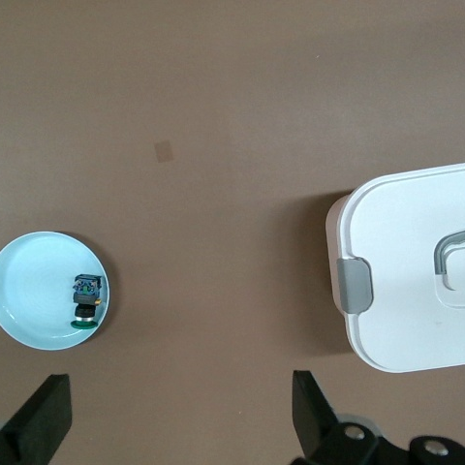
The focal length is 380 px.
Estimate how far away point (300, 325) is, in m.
0.594
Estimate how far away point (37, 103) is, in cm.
54.9
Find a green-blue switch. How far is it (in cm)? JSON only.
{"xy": [87, 301], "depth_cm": 55.3}
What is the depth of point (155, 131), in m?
0.556
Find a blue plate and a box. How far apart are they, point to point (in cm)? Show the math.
Blue plate: at (20, 301), depth ≈ 58.0 cm
Box: at (418, 328), depth ≈ 43.7 cm
Offset across the image ≈ 53.7 cm
Depth offset = 58.0 − 43.7 = 14.3 cm
Straight-line distance = √(offset across the image² + depth offset²) = √(53.7² + 14.3²) = 55.6 cm
